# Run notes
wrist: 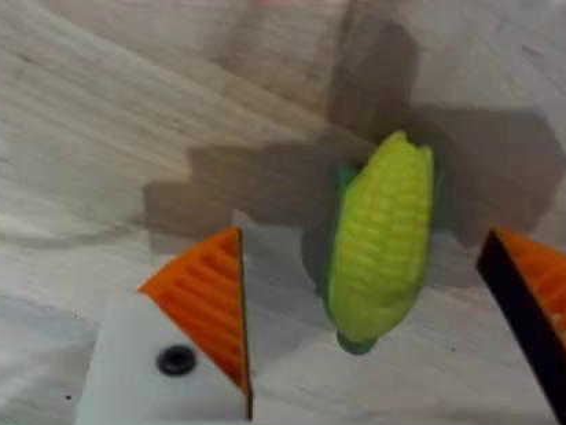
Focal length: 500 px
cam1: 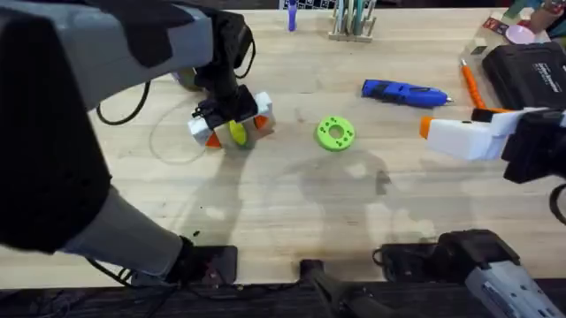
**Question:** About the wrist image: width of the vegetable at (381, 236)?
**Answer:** 0.03 m

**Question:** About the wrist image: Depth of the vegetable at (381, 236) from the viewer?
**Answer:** 0.17 m

